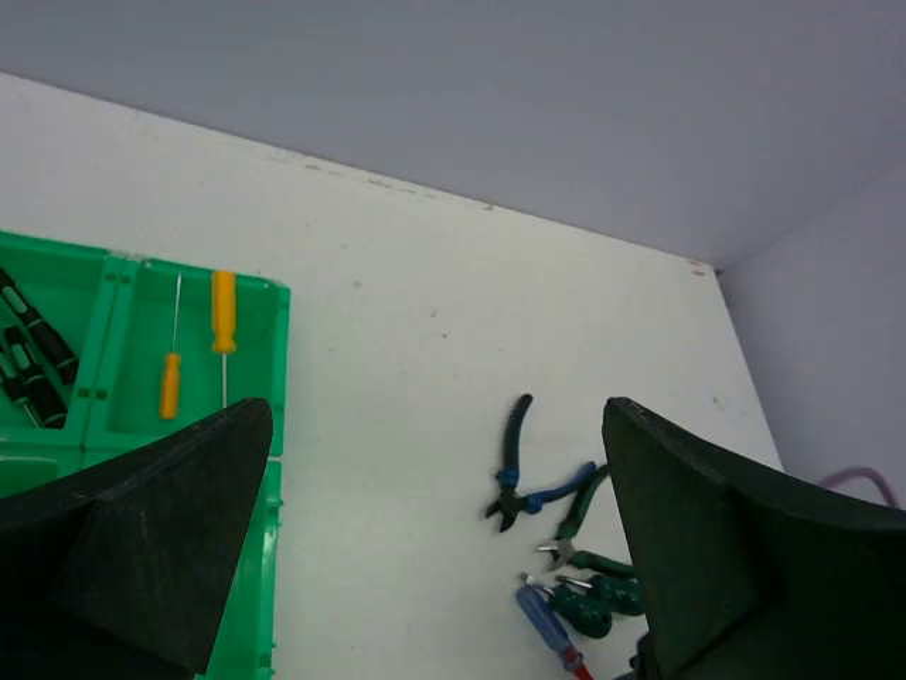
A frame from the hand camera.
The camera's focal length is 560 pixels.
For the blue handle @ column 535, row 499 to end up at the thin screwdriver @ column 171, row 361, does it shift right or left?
left
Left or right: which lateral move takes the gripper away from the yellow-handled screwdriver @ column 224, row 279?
right
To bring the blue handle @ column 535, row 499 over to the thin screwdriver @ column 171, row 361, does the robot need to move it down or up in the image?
up
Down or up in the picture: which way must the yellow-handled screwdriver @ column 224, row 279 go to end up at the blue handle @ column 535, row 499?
down
